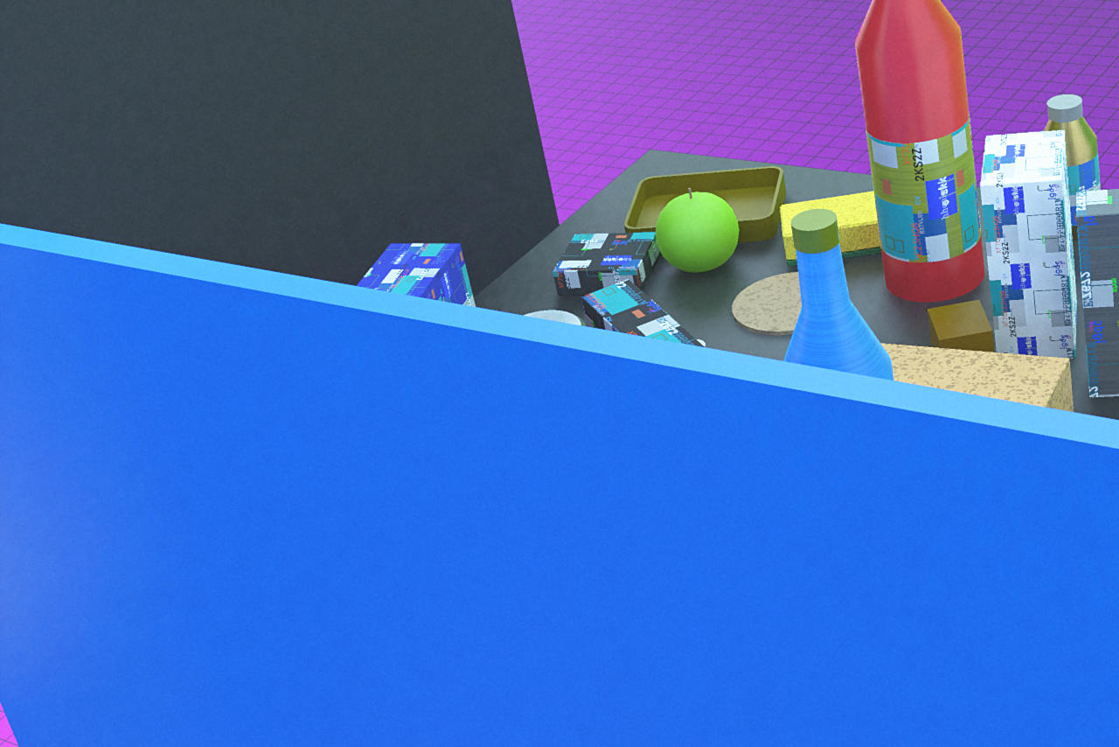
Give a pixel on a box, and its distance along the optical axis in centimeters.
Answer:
[606,261], 195.3 centimeters

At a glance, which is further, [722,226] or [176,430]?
[722,226]

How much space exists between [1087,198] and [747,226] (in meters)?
0.448

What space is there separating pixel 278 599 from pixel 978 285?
2.603 ft

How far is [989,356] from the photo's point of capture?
158.4 centimetres

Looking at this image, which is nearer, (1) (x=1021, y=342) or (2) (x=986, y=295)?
(1) (x=1021, y=342)

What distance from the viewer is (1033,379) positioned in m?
1.546

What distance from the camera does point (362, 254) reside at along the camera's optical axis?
209.5cm

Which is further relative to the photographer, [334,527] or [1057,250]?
[1057,250]

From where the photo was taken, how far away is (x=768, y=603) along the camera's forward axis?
104.7 cm

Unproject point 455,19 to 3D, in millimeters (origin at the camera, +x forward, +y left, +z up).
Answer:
(2157, 107, 365)

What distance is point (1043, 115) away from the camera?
4.004 metres

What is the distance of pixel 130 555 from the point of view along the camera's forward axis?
4.530ft

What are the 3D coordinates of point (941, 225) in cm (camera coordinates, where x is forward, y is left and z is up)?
(179.2, -32.7, 12.7)

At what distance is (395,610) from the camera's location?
4.064 ft

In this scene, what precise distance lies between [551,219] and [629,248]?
1.291 ft

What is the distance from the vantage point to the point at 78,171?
5.832ft

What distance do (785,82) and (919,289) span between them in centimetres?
259.9
